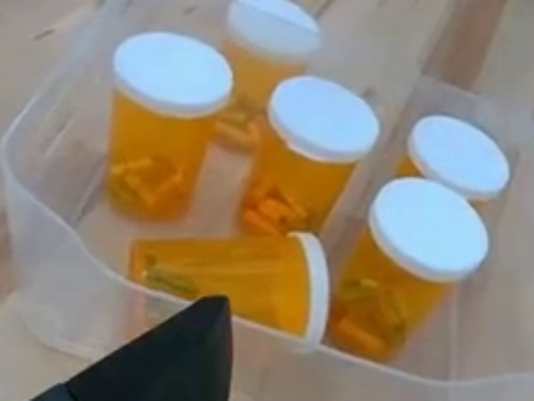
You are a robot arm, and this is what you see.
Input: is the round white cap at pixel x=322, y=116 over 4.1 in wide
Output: No
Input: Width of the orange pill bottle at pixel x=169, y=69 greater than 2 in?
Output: No
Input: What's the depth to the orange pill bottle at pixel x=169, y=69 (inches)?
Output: 10.6 in
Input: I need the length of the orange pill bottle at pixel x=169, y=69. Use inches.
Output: 3.0 in
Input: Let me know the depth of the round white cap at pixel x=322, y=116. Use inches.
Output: 11.1 in
